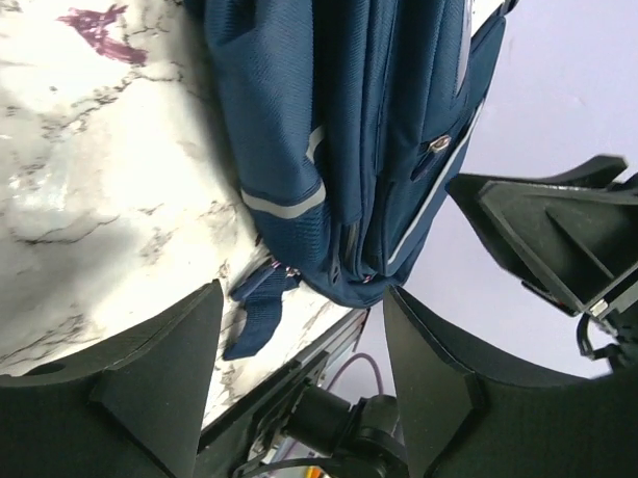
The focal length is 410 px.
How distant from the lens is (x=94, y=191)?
127 mm

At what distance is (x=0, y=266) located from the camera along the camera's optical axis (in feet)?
0.36

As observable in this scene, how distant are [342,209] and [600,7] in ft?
1.97

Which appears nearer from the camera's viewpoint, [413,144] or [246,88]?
[246,88]

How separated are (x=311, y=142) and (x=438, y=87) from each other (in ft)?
0.20

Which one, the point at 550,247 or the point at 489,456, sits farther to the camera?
the point at 550,247

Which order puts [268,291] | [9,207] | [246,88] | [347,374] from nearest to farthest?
1. [9,207]
2. [246,88]
3. [268,291]
4. [347,374]

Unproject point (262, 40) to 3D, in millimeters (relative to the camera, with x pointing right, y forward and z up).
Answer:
(-16, 117, 57)

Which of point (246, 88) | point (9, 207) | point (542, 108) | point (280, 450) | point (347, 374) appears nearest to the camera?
point (9, 207)

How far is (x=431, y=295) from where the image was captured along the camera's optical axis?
69.0cm

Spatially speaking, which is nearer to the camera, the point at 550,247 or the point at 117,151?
the point at 117,151

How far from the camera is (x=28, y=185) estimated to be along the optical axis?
10.8 cm

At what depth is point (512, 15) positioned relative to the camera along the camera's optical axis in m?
0.61

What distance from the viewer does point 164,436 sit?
0.09 meters

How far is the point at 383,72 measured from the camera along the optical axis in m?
0.16

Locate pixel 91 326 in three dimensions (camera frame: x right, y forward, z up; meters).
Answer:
(-0.083, 0.147, -0.032)

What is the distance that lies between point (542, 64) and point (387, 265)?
47.5cm

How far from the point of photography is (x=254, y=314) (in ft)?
0.82

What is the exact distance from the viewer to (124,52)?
119 mm

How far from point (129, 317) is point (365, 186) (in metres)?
0.14

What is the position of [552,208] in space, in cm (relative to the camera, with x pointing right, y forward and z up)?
(12.0, 20.8, 1.6)

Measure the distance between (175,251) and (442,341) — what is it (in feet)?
0.41

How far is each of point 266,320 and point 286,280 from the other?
29 mm
